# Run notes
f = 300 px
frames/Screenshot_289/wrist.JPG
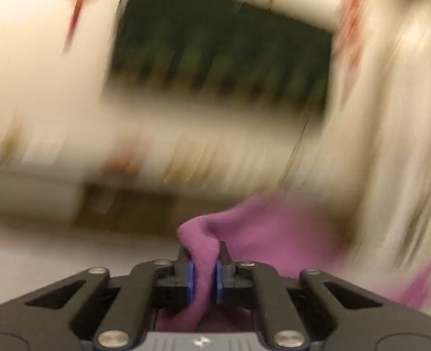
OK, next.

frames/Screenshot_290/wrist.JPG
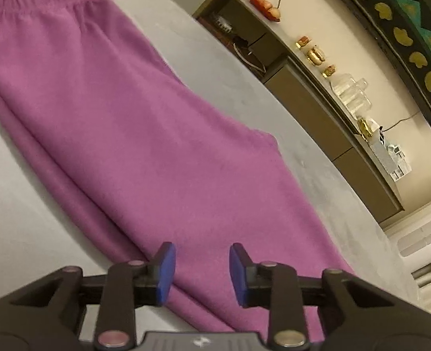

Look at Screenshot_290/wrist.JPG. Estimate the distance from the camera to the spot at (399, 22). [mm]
1252 millimetres
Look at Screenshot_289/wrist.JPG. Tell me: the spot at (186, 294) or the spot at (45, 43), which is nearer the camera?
the spot at (186, 294)
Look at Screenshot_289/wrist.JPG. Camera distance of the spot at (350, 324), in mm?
63 millimetres
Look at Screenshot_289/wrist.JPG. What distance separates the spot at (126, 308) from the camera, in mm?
73 millimetres
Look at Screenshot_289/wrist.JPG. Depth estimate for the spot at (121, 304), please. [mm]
75 millimetres
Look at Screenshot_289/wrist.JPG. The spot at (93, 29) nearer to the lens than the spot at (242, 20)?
yes
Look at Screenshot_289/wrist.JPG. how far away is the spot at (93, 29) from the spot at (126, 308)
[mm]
1220 millimetres
